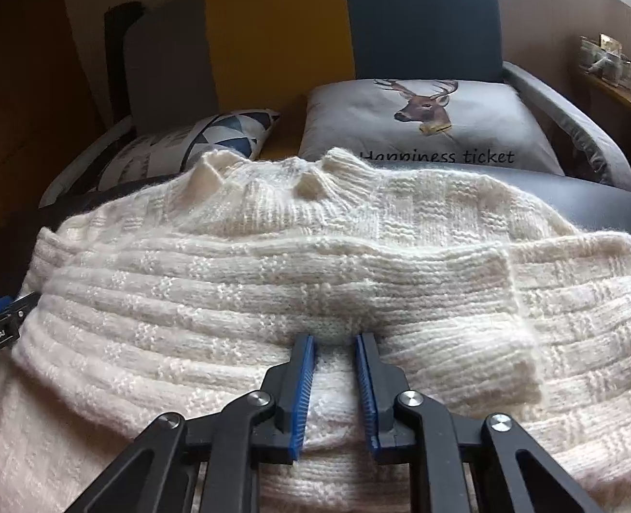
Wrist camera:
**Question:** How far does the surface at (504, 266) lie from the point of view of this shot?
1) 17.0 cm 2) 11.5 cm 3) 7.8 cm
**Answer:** 2)

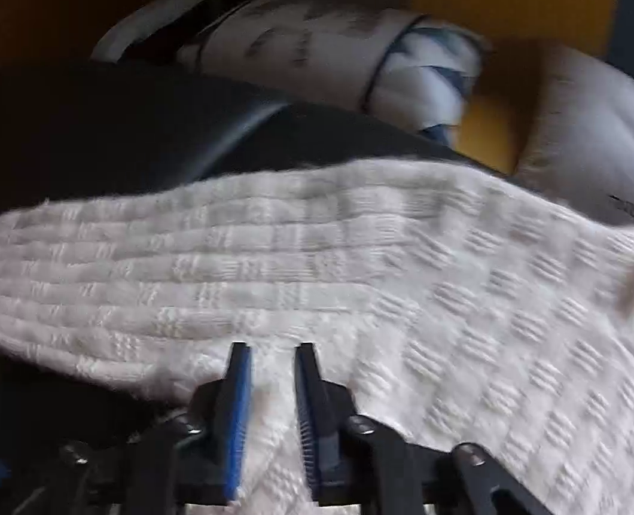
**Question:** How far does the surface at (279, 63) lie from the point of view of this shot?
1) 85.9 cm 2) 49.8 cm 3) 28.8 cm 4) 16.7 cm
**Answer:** 2)

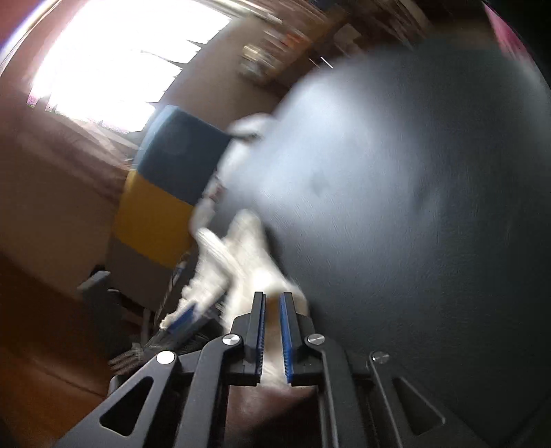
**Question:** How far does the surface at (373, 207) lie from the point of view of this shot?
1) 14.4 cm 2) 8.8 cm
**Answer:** 1)

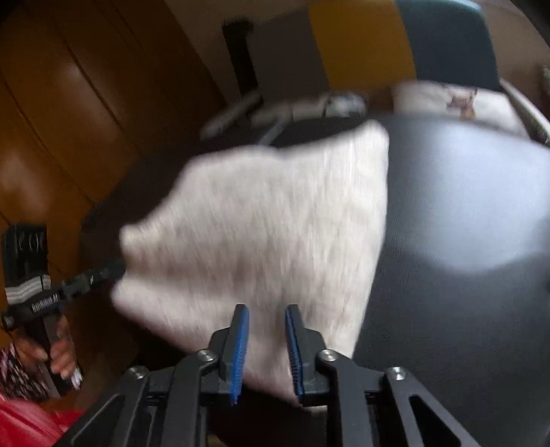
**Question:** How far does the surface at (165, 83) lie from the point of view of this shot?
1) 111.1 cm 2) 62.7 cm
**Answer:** 1)

